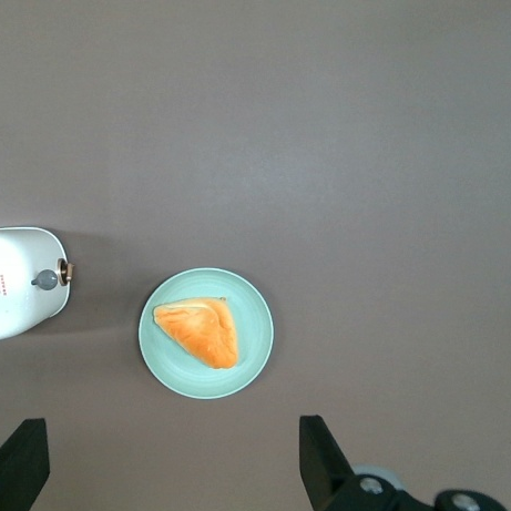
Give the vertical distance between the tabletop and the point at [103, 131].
0.0 centimetres.

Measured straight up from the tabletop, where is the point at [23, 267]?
15.3 centimetres.

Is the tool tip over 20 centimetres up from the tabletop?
Yep.

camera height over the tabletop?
64.4 centimetres.

